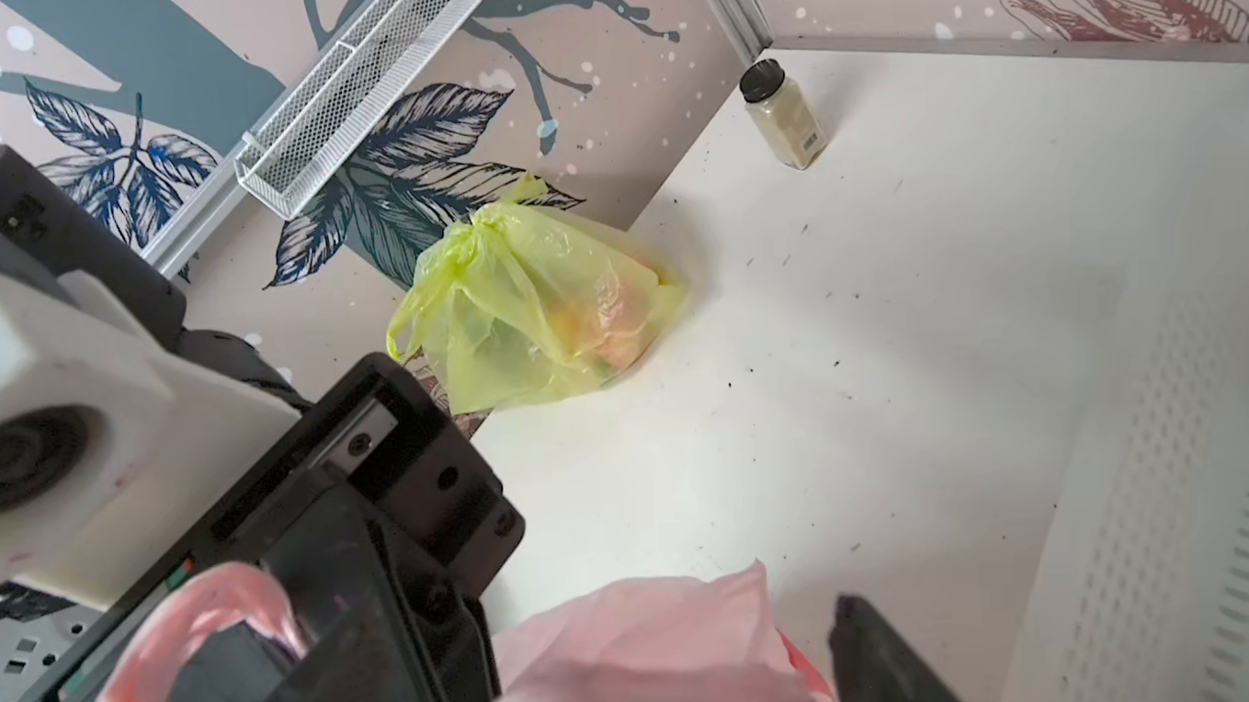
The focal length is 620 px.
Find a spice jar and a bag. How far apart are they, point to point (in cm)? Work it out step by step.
Spice jar: at (779, 109), depth ≈ 59.9 cm
Bag: at (535, 309), depth ≈ 60.2 cm
Gap across the image ≈ 29.7 cm
Depth gap = 60.2 - 59.9 = 0.3 cm
Straight-line distance = √(gap across the image² + depth gap²) = √(29.7² + 0.3²) = 29.7 cm
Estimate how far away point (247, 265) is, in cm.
64.1
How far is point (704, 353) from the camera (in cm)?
59.2
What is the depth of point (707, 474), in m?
0.52
